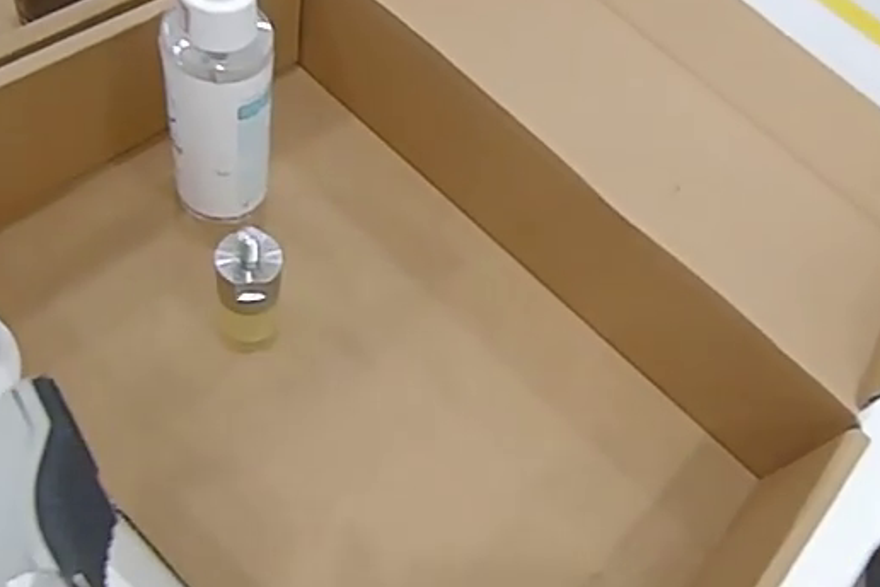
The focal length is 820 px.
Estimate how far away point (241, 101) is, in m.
0.307
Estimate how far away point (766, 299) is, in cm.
35.4
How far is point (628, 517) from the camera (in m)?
0.350
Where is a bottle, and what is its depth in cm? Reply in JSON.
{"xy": [214, 41], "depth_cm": 28.6}
